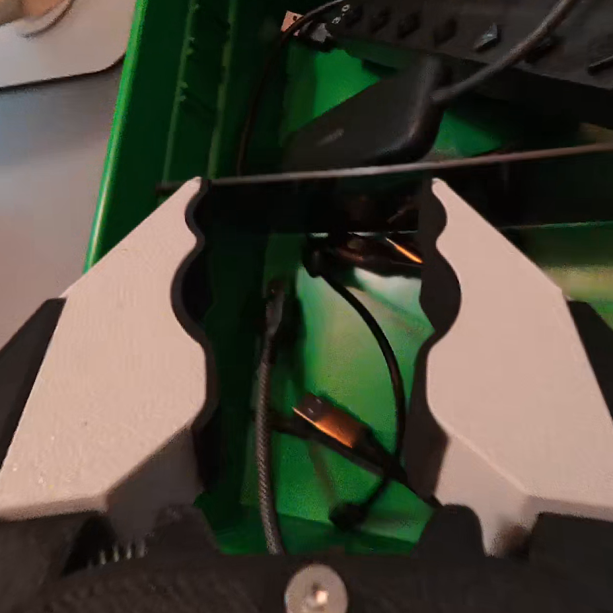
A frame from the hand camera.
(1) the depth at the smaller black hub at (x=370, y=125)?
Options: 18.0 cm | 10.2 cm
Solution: 18.0 cm
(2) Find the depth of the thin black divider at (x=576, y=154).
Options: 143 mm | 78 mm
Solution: 143 mm
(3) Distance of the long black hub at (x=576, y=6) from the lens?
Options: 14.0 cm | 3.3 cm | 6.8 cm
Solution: 14.0 cm
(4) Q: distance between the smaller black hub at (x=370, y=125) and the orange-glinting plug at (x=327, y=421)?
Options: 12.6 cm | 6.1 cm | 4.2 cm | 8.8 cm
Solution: 12.6 cm
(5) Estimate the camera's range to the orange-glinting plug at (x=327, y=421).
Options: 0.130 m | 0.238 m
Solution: 0.238 m
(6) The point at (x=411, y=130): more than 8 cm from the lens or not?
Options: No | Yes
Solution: Yes
